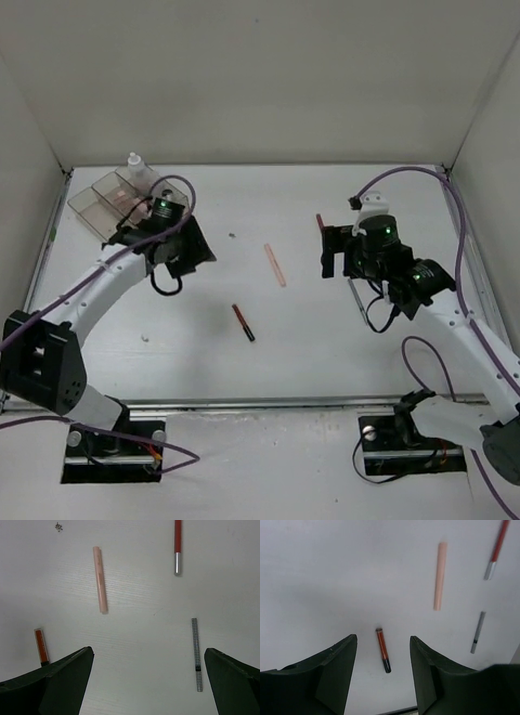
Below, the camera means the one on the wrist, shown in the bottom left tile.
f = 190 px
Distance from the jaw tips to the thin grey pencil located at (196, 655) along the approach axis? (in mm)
Approx. 97 millimetres.
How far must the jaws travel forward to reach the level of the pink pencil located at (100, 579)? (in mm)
About 218 millimetres along the axis.
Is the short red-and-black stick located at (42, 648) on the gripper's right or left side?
From what I can see, left.
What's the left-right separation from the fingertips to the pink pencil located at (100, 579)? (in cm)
Should be 9.1 centimetres left.
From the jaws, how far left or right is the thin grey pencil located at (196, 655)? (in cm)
8.5 centimetres right to line up with the thin grey pencil located at (196, 655).
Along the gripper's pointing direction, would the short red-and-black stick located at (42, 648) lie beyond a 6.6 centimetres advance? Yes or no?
Yes.
